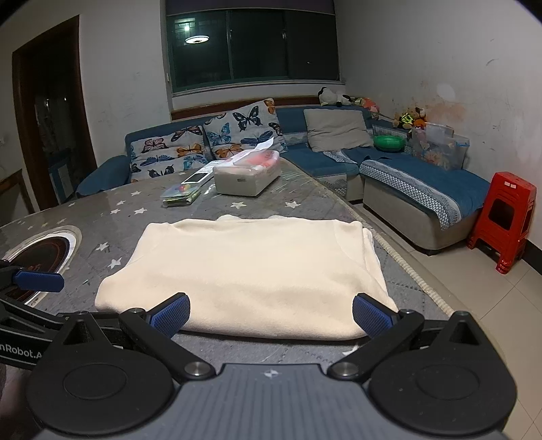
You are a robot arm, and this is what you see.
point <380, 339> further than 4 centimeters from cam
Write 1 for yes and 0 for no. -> 1
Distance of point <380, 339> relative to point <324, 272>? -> 15.4 centimeters
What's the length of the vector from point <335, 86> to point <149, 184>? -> 292.8 centimeters
